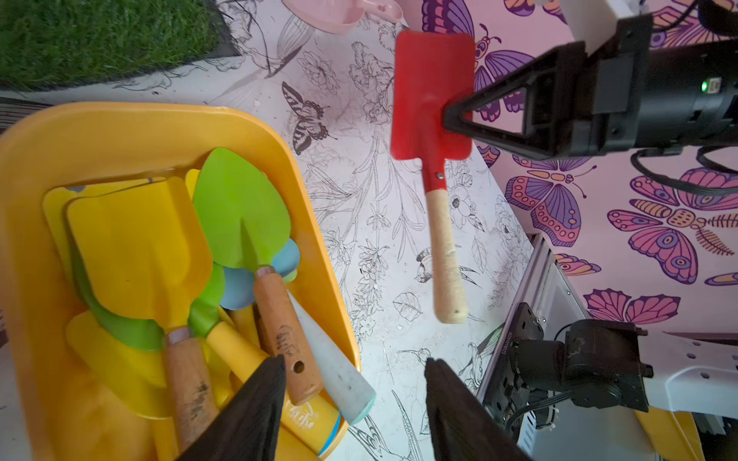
<question>What depth does the camera see the spot at (385, 297) at?</question>
<answer>308 millimetres</answer>
<question>What depth does the camera see the spot at (605, 184) at?</question>
<answer>469 millimetres</answer>
<question>What depth does the camera see the spot at (562, 93) at?</question>
<answer>161 millimetres</answer>
